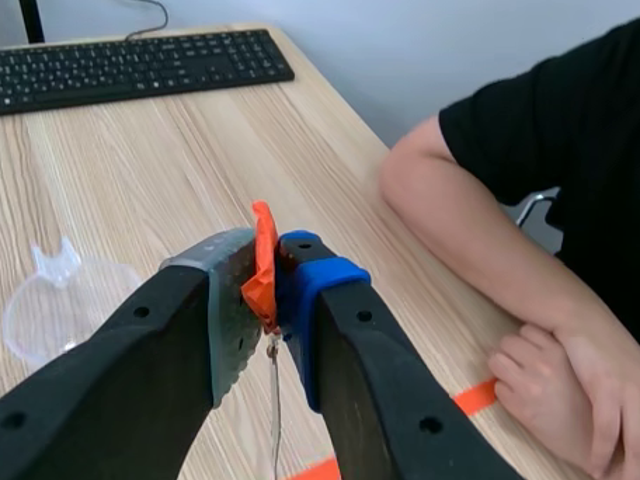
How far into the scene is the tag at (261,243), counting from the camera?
0.122 m
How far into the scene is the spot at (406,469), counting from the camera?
0.060 m
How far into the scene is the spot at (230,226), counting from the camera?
0.569 m
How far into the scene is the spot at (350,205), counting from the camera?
0.618 m
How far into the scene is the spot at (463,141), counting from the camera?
0.547 m
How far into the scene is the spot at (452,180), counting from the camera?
0.550 m
